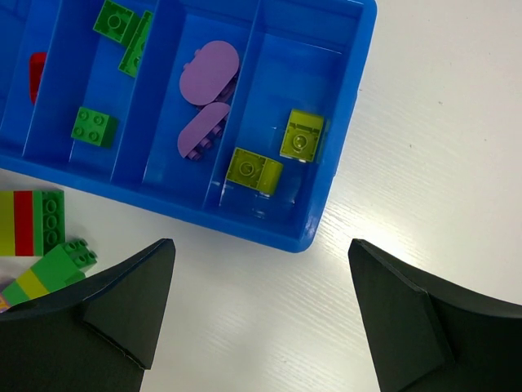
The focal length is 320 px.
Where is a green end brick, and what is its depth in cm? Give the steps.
Pixel: (117, 22)
Edges: (98, 14), (134, 31)
Apparent size = √((134 - 98)² + (31 - 14)²) = 40 px
Physical size ≈ 3.8 cm
Depth = focal length · physical size / apparent size = 320 · 3.8 / 40 = 30.4 cm
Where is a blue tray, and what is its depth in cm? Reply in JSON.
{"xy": [302, 48], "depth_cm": 31.5}
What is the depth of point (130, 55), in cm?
30.8
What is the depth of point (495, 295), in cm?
31.4
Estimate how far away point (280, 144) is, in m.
0.319
